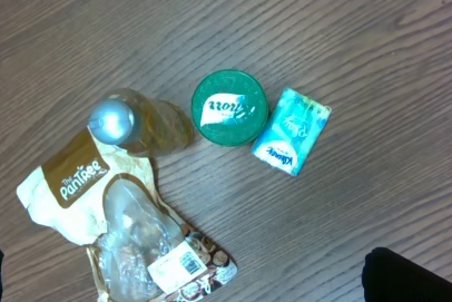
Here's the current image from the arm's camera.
Should the end effector go left or right so it's aligned with the green-lidded jar at pixel column 231, row 106? Answer: right
What distance separates the teal wipes packet at pixel column 282, row 146 from the camera in cm? Answer: 35.2
L/R offset to the teal wipes packet at pixel column 282, row 146 from the tips in cm? Answer: right 8.6
